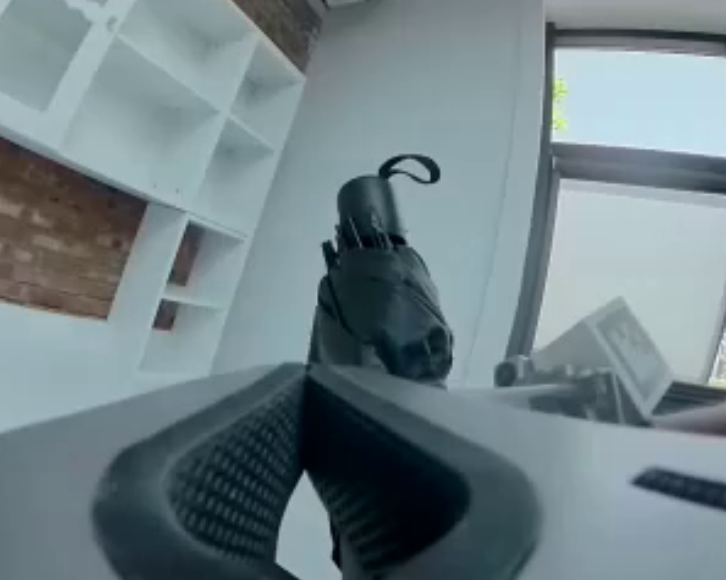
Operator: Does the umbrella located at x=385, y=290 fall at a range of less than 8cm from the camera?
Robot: No
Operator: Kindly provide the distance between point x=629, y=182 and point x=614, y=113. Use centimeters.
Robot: Around 35.4cm
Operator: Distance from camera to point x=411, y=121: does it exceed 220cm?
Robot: No
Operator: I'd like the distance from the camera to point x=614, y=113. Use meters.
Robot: Around 1.448m
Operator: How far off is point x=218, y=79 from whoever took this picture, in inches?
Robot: Around 39.0in
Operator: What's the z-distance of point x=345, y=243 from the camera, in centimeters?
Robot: Around 21.8cm
